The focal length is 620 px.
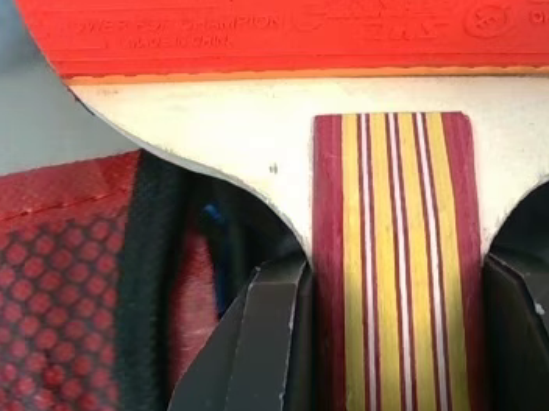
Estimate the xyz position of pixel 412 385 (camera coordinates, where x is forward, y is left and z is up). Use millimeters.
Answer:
(77, -18, -23)

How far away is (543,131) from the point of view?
0.316 feet

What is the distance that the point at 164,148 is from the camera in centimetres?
10.3

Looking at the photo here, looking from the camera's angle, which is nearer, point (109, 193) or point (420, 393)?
point (420, 393)

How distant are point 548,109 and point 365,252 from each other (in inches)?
1.62

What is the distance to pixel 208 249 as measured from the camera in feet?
0.425

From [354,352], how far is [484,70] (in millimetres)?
52

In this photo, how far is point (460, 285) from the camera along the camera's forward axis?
3.26 inches

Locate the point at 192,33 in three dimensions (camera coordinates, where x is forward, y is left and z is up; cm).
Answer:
(10.3, 1.4, 2.9)

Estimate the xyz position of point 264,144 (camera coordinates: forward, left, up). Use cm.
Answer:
(10.0, 0.1, 1.0)

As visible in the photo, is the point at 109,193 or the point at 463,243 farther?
the point at 109,193

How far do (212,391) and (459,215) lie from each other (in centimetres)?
4.4

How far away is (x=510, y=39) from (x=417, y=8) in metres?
0.017

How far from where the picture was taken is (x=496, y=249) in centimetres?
8.8

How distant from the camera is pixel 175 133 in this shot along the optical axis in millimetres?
103

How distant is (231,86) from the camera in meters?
0.103

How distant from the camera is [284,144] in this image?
0.099m

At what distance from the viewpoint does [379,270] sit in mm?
84
